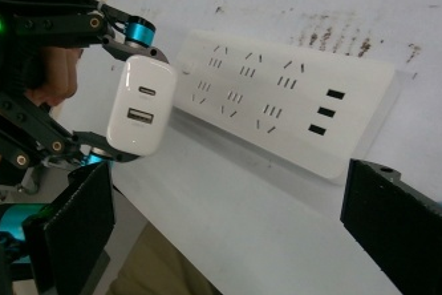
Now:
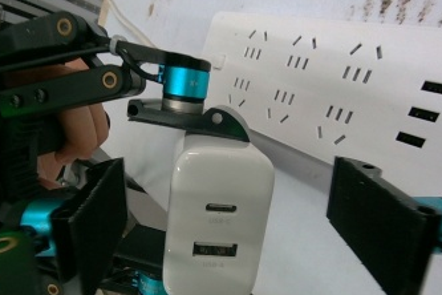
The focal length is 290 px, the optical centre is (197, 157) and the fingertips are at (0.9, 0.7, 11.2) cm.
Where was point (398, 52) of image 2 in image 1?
[315, 69]
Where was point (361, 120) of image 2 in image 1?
[287, 115]
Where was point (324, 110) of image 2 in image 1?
[262, 108]
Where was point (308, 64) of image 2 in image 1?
[255, 73]
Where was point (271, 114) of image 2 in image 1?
[224, 110]
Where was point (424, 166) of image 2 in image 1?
[323, 148]
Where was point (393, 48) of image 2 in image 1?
[312, 66]
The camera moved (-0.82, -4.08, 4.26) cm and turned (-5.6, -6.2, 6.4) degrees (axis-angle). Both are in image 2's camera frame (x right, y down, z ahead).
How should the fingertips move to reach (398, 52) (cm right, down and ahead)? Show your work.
Match in image 1: (315, 69)
Lens distortion: small
Corrected for the turn = (315, 69) rotated by (5.6, 6.2, -6.4) degrees = (345, 16)
Shift in x = 345 - 398 = -53 px
Pixels from centre = 345 - 197 = 148 px
Depth = (focal length · move right - pixels from centre · move ahead) / shift = (290 · (-0.82) - 148 · 4.26) / (-53) = (-237.8 - 630.48) / (-53) = -868.28 / (-53) = 16.4 cm
Right of the camera = (x - centre x) · depth / focal length = (398 - 197) · 16.4 / 290 = 11.4 cm
Down from the camera = (y - centre y) · depth / focal length = (52 - 157) · 16.4 / 290 = -5.9 cm
Offset = (right, down, depth) - fingertips = (11.4, -5.9, 16.4) - (0.9, 0.7, 11.2) = (10.5, -6.6, 5.2) cm
Between the fingers? no
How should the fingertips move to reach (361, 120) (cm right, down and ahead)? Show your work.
Match in image 1: (287, 115)
Lens distortion: small
Corrected for the turn = (287, 115) rotated by (5.6, 6.2, -6.4) degrees = (318, 71)
Shift in y = 71 - 120 = -49 px
Pixels from centre = 71 - 157 = -86 px
Depth = (focal length · move down - pixels from centre · move ahead) / shift = (290 · (-4.08) - (-86) · 4.26) / (-49) = (-1183.2 - (-366.36)) / (-49) = -816.84 / (-49) = 16.7 cm
Right of the camera = (x - centre x) · depth / focal length = (361 - 197) · 16.7 / 290 = 9.4 cm
Down from the camera = (y - centre y) · depth / focal length = (120 - 157) · 16.7 / 290 = -2.1 cm
Offset = (right, down, depth) - fingertips = (9.4, -2.1, 16.7) - (0.9, 0.7, 11.2) = (8.5, -2.8, 5.5) cm
Between the fingers? no
